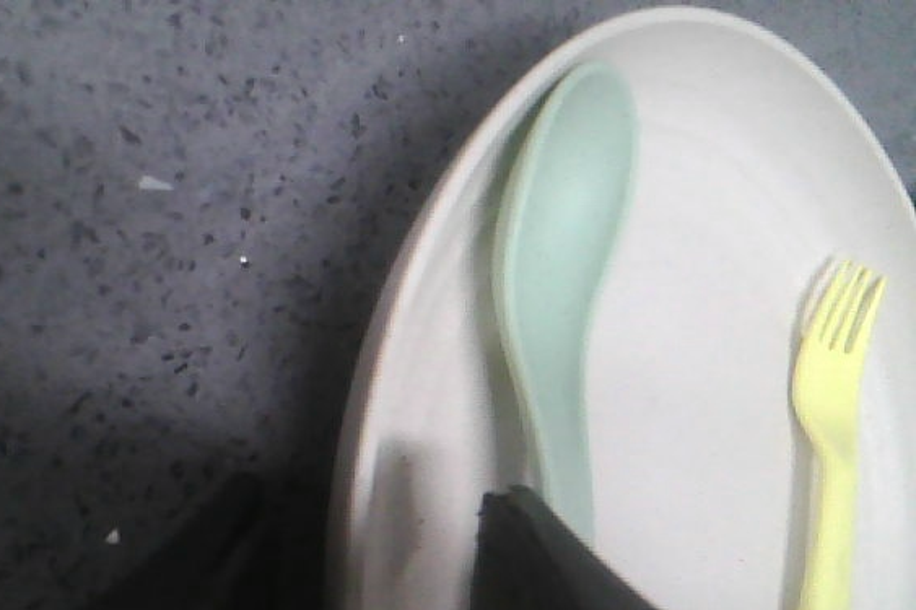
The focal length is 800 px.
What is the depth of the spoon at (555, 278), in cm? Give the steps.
Physical span ≈ 7.3 cm
Endpoints: (535, 458), (580, 67)
Span in pixels = √((580 − 535)² + (458 − 67)²) = 394 px
Depth = focal length × physical span ÷ span in pixels = 800 × 7.3 ÷ 394 = 14.8 cm
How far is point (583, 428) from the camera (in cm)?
16.0
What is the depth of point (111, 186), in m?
0.12
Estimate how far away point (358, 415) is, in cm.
11.6
